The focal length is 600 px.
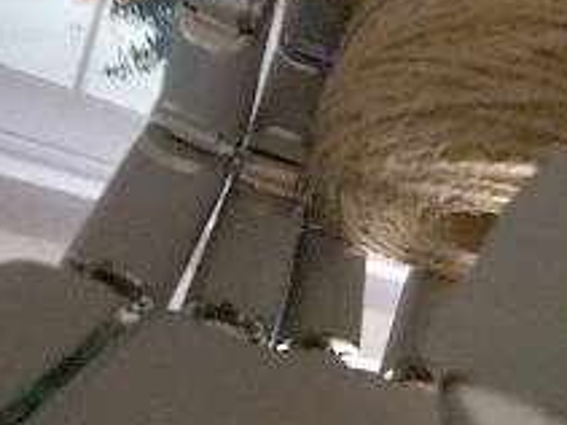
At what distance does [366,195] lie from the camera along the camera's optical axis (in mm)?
102

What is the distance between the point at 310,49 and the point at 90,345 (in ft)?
0.22

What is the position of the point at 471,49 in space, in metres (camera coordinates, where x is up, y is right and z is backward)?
(0.023, 0.029, -0.087)

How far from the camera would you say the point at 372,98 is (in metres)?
0.09

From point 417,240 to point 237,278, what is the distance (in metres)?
0.03

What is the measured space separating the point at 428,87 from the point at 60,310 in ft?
0.19

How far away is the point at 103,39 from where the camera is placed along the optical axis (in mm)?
489

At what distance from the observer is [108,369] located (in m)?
0.07

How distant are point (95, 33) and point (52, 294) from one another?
44.4 centimetres

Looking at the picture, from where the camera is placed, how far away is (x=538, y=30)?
8.5cm

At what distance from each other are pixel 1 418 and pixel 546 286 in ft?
0.18

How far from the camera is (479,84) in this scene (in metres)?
0.09

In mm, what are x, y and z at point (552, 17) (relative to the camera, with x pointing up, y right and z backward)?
(28, 41, -85)

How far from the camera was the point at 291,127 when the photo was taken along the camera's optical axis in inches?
4.65

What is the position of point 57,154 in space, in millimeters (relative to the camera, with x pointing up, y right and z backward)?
(44, -178, -537)

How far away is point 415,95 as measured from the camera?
89 mm

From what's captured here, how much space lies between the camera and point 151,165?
0.344 ft
